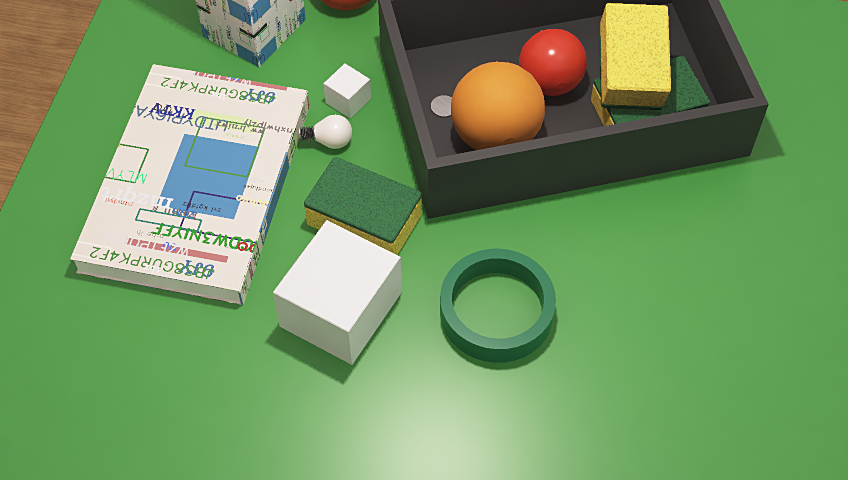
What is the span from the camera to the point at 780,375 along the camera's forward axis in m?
1.039

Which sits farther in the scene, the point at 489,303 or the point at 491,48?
the point at 491,48

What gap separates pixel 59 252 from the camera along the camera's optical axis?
3.621 ft

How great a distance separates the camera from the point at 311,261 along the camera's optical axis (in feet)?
3.380

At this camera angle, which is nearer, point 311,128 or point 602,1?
point 311,128

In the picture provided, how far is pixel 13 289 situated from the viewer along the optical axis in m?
1.084

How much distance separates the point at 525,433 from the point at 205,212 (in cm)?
33.3

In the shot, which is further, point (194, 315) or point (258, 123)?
point (258, 123)

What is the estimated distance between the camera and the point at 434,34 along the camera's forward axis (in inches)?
47.67

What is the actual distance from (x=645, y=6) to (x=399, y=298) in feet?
1.119

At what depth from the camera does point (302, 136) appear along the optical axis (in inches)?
45.24

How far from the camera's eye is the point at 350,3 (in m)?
1.220

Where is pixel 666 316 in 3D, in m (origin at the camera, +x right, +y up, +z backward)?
(0.203, -0.064, -1.069)

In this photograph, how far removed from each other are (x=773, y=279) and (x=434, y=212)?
0.970 ft

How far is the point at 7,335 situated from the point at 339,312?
0.286 m

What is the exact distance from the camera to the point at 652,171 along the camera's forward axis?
3.744ft

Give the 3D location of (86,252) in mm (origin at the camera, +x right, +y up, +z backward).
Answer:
(-285, -11, -1076)
